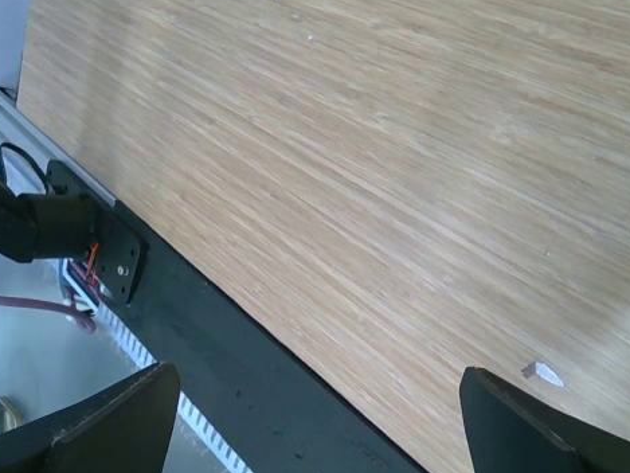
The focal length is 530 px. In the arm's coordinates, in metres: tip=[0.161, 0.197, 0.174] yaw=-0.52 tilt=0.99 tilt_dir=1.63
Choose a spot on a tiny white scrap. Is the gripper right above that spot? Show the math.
Tiny white scrap: at (543, 374)
Spot straight below the gripper: (521, 320)
Offset right in the image ~ 0.012 m
Offset up in the image ~ -0.027 m
Image right, in the arm's axes = (cos(yaw), sin(yaw)) = (cos(-0.52), sin(-0.52)) = (0.868, -0.497)
Image up, in the arm's axes = (-sin(yaw), cos(yaw)) = (0.497, 0.868)
Move = offset right * image right + offset up * image up = 0.012 * (0.868, -0.497) + (-0.027) * (0.497, 0.868) = (-0.003, -0.029) m
Goal = tip + move = (0.161, 0.197) + (-0.003, -0.029) = (0.158, 0.168) m
Length of the move = sqrt((-0.003)**2 + (-0.029)**2) = 0.029 m
Lined up (within 0.02 m)? 0.029 >= 0.02, so no
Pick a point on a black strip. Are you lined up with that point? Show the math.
Black strip: at (297, 429)
Spot straight below the gripper: (521, 320)
Offset right in the image ~ -0.158 m
Offset up in the image ~ -0.094 m
Image right, in the arm's axes = (cos(yaw), sin(yaw)) = (cos(-0.52), sin(-0.52)) = (0.868, -0.497)
Image up, in the arm's axes = (-sin(yaw), cos(yaw)) = (0.497, 0.868)
Move = offset right * image right + offset up * image up = -0.158 * (0.868, -0.497) + (-0.094) * (0.497, 0.868) = (-0.184, -0.003) m
Goal = tip + move = (0.161, 0.197) + (-0.184, -0.003) = (-0.023, 0.194) m
Length of the move = sqrt((-0.184)**2 + (-0.003)**2) = 0.184 m
Lined up (within 0.02 m)? 0.184 >= 0.02, so no
